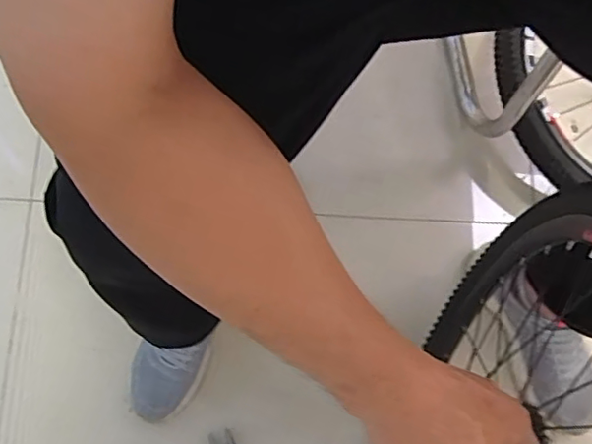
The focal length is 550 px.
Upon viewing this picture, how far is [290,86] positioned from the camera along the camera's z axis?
1.234ft

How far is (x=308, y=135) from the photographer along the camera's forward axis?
0.39m

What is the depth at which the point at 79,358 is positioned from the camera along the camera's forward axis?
75.2 centimetres

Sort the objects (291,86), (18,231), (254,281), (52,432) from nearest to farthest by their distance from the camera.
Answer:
(254,281)
(291,86)
(52,432)
(18,231)

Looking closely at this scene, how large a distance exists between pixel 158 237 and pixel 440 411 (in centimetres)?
19.3

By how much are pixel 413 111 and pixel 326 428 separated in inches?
21.44

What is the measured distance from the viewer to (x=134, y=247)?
0.26m

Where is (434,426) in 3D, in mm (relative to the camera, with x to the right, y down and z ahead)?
(79, 120, 327)

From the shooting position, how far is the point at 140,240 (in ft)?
0.84

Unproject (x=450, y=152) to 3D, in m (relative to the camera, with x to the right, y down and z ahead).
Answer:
(0.254, -0.114, 0.989)

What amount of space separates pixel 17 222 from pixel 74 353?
0.51 metres

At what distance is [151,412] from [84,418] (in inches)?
4.38

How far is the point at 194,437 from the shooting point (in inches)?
29.29

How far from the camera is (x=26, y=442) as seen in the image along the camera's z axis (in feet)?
2.31

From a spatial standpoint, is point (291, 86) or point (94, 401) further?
point (94, 401)

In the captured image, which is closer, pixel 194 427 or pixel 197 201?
pixel 197 201

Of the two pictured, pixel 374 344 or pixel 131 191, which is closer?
pixel 131 191

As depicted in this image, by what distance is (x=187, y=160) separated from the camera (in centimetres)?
25.5

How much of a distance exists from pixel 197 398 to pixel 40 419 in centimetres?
22.0

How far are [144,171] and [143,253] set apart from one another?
41 mm

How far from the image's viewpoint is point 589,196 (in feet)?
1.82

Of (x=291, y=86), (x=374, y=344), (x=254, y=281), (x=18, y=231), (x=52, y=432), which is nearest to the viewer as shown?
(x=254, y=281)

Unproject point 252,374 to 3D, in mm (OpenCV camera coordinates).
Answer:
(-65, 221, 785)
